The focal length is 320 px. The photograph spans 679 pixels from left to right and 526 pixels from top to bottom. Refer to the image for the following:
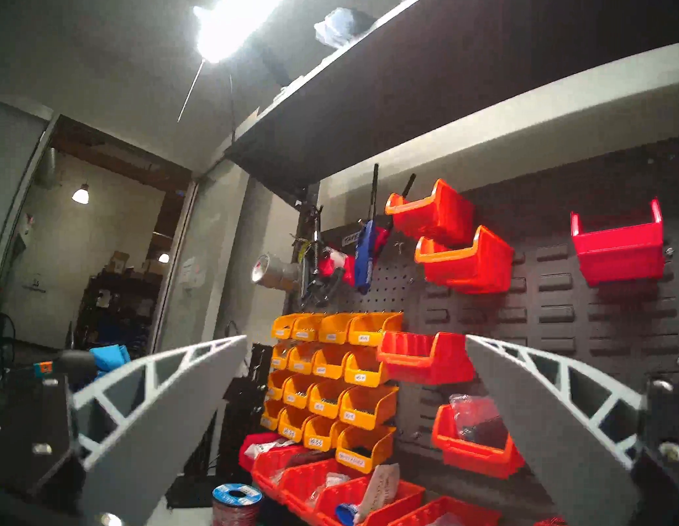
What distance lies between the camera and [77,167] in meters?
3.85

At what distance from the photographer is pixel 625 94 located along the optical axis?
0.52 metres

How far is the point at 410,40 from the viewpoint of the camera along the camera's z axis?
1.677 feet

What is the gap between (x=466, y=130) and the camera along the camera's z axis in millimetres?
812

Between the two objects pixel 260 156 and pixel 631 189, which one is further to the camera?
pixel 260 156

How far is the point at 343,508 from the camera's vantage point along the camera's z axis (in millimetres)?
468

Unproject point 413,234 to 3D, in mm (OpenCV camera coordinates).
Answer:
(135, -52, 579)

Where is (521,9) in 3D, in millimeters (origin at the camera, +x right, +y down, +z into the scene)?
(282, -398, 411)

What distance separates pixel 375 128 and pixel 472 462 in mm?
698

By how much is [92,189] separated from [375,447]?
4.98 meters

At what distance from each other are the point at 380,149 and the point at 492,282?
51.5 centimetres

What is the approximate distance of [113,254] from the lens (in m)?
4.04

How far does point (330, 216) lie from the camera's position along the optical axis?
116.0 cm

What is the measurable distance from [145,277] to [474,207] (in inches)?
176.63

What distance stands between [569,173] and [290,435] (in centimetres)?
77.8

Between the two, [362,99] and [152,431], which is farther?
[362,99]

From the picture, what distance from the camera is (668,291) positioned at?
0.35 m

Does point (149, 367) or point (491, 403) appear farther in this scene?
point (491, 403)

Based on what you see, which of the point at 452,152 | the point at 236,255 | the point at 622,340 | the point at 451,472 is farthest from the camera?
the point at 236,255

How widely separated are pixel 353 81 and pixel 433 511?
0.78 metres

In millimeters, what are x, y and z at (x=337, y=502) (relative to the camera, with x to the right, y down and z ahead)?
(-7, 390, 486)

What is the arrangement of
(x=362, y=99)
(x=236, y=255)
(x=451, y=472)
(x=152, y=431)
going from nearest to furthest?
(x=152, y=431) → (x=451, y=472) → (x=362, y=99) → (x=236, y=255)

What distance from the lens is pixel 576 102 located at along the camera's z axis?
59.9 cm
